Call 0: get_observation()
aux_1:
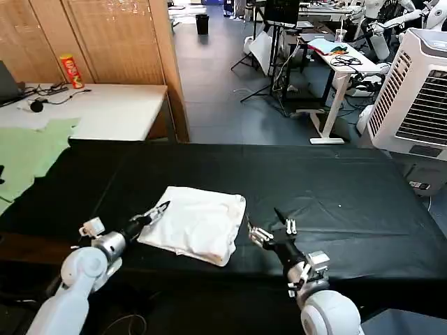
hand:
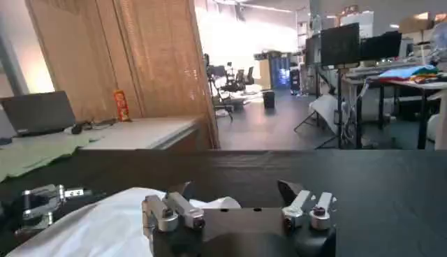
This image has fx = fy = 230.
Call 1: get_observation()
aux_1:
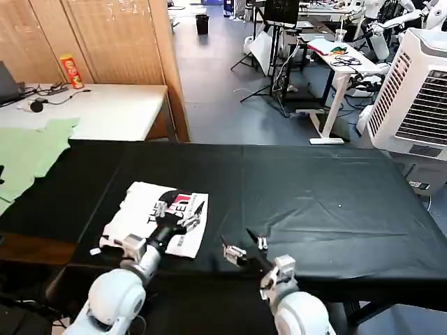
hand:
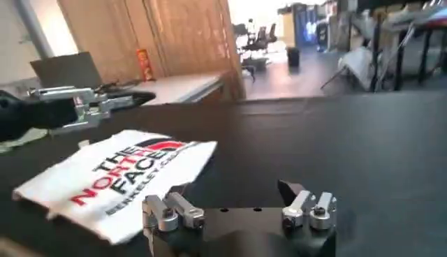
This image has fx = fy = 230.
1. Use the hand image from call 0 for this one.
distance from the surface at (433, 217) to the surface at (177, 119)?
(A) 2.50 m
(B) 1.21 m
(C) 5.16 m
(B)
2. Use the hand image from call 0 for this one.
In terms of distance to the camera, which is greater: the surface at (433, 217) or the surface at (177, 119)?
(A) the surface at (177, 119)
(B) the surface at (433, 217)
(A)
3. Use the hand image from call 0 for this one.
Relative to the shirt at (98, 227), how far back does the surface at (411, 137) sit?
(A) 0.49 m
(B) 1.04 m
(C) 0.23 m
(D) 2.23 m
(D)
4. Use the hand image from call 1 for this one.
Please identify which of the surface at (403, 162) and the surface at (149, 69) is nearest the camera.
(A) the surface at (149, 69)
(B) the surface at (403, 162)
(B)
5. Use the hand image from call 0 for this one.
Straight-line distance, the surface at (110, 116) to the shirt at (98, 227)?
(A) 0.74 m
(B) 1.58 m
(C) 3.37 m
(B)
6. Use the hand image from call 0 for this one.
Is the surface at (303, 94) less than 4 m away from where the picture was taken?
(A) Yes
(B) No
(B)
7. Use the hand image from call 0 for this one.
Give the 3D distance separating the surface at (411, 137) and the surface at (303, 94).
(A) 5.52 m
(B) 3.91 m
(B)
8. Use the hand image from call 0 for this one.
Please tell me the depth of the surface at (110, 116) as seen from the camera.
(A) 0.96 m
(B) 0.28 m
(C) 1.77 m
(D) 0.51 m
(C)
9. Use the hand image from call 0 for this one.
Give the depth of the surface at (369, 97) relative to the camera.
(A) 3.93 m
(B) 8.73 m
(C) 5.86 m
(A)
